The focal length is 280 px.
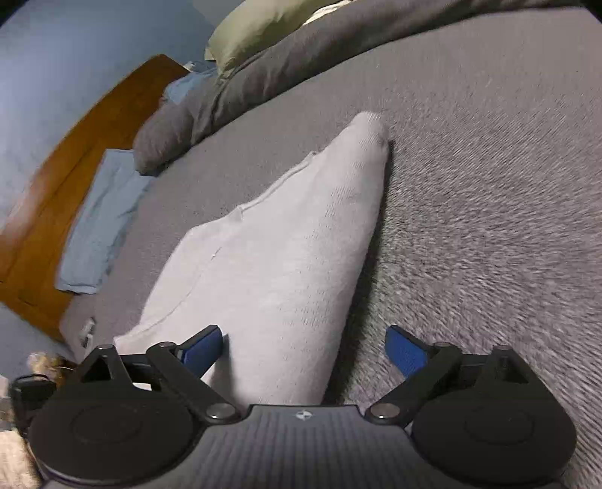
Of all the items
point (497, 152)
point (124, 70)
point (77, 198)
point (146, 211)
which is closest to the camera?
point (497, 152)

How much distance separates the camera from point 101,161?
126.8cm

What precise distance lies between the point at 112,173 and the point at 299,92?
119.1cm

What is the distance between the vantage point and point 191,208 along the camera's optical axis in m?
0.473

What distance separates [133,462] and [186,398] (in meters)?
0.026

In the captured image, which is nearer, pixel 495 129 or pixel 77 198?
pixel 495 129

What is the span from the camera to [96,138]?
4.070ft

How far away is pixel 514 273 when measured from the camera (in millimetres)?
99

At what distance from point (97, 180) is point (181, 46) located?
1.657 meters

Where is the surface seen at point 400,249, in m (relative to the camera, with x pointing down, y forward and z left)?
(-0.007, 0.151, -0.057)

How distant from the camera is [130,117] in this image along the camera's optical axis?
139.7 cm

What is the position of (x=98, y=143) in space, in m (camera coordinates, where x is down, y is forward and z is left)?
(-0.717, 1.250, 1.226)

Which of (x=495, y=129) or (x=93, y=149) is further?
(x=93, y=149)

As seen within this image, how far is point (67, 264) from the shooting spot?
1031 millimetres

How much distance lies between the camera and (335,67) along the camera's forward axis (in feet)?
1.390

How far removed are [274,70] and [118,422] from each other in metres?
0.686

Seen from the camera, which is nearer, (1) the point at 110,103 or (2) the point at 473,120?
(2) the point at 473,120

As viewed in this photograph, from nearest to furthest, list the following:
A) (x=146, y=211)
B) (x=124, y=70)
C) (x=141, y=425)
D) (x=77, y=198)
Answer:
(x=141, y=425), (x=146, y=211), (x=77, y=198), (x=124, y=70)

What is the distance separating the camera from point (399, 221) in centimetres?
16.0

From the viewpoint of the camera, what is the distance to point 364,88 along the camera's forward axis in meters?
0.289

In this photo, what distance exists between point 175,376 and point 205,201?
15.95 inches

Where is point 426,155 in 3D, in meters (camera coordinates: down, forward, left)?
(-0.074, 0.171, -0.088)

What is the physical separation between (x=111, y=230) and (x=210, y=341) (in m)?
1.172
